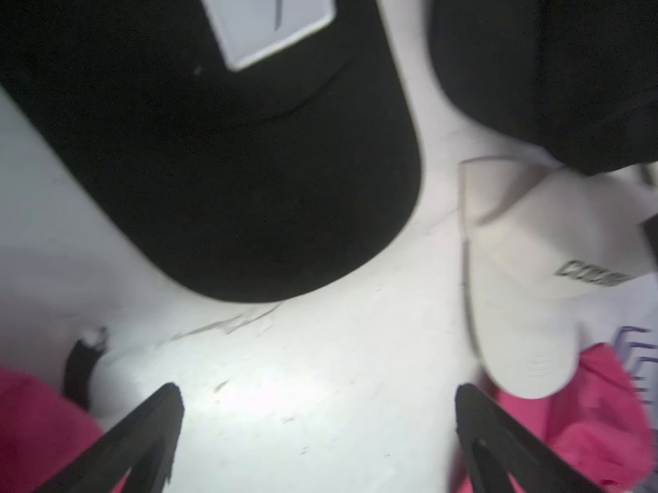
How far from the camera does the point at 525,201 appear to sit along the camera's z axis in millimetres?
209

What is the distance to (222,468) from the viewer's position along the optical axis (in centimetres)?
14.4

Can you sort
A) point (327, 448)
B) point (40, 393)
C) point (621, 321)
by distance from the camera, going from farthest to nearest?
point (621, 321) > point (327, 448) > point (40, 393)

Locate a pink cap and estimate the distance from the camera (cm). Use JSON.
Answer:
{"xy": [599, 410], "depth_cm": 27.6}

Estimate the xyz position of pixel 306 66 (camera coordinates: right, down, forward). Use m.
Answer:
(-0.009, -0.069, 0.112)

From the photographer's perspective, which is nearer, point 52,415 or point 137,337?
point 52,415

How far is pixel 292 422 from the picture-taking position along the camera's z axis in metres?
0.162

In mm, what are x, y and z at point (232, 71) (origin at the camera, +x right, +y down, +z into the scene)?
(-34, -58, 96)

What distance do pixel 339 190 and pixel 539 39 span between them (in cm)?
18.3

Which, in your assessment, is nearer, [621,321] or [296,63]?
[296,63]

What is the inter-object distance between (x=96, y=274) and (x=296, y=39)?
12.0 cm

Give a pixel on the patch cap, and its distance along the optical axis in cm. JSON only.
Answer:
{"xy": [253, 192], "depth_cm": 12.0}

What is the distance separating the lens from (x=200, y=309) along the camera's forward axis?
133 mm

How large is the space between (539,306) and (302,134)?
0.839 feet

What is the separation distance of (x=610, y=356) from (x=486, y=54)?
33.1 cm

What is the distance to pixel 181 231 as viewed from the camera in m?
0.116

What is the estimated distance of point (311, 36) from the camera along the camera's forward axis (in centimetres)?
10.7

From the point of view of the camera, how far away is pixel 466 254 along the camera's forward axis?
223 mm

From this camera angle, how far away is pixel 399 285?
19.2cm
